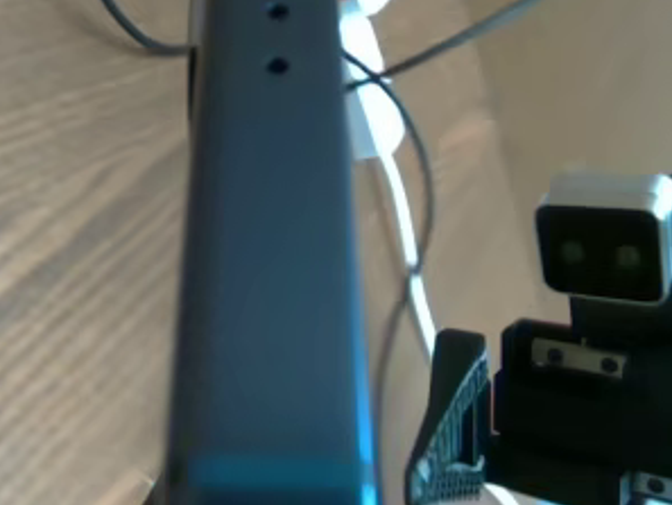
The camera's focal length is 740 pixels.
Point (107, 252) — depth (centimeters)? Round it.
31 cm
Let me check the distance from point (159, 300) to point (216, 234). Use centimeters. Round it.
28 cm
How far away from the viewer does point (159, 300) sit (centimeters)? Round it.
34 cm
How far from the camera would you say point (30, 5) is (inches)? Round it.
11 in
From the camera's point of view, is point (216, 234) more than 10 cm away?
No
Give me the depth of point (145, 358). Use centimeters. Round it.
32 cm
